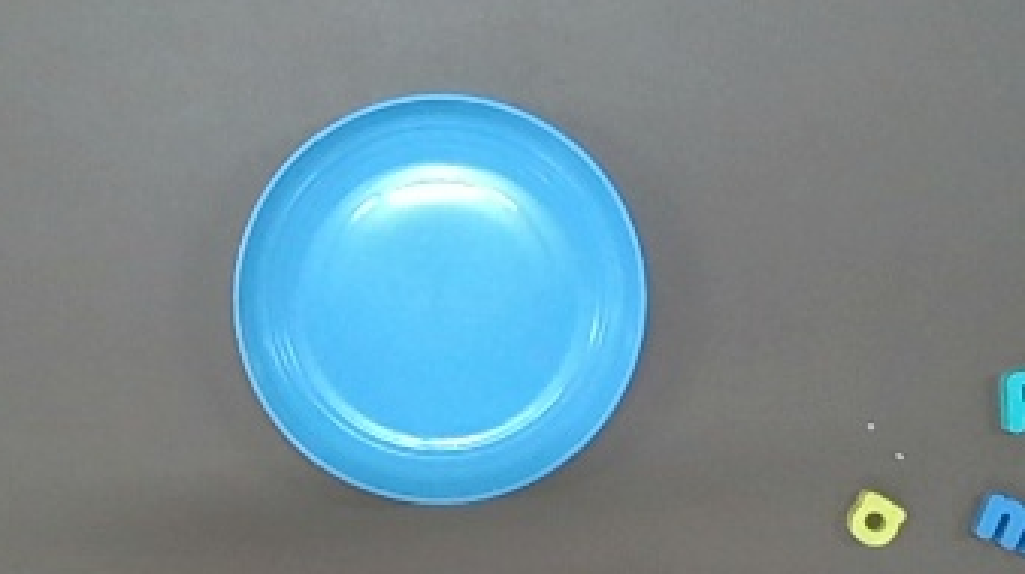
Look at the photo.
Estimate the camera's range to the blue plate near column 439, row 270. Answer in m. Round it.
Maybe 0.58 m.
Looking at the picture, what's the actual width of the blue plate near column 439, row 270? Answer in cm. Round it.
20 cm or so.
